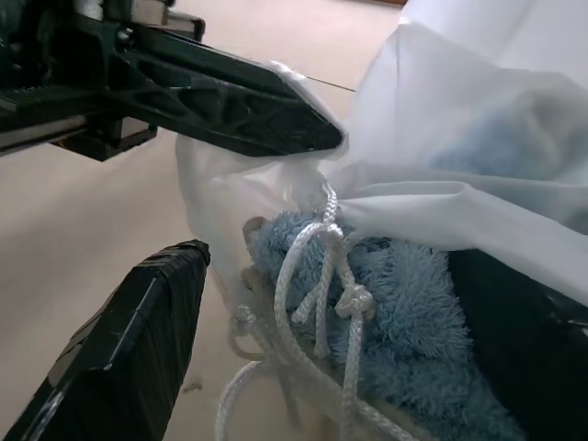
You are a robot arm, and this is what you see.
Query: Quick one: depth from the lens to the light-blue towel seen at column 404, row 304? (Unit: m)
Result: 0.084 m
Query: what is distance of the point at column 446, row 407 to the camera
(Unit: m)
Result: 0.076 m
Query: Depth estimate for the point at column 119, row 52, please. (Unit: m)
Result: 0.101 m
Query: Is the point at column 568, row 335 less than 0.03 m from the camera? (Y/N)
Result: N
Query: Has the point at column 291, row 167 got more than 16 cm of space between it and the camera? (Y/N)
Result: N
